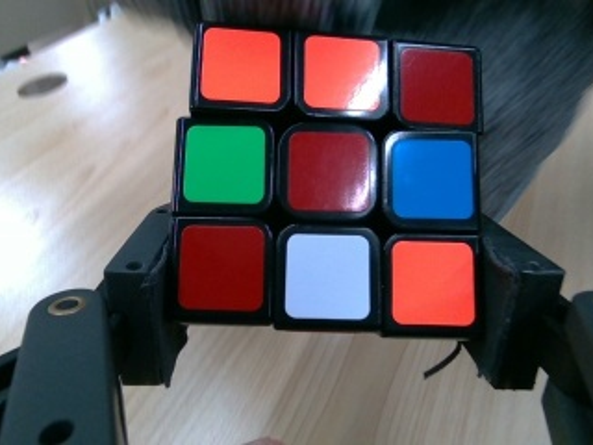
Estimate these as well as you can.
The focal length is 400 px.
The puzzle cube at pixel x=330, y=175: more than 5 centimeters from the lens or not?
yes
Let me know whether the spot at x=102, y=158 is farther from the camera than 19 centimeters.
yes
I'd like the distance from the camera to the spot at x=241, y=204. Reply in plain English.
Roughly 8.2 centimeters from the viewpoint.
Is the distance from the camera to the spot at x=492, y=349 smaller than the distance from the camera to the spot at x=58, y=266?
yes
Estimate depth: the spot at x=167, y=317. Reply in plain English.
About 7.9 centimeters from the camera.
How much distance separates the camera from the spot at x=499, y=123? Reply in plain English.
12.7 centimeters.
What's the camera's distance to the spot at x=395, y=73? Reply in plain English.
8.8 centimeters, roughly.
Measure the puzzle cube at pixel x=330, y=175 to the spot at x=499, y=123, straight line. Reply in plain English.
Close to 7.3 centimeters.
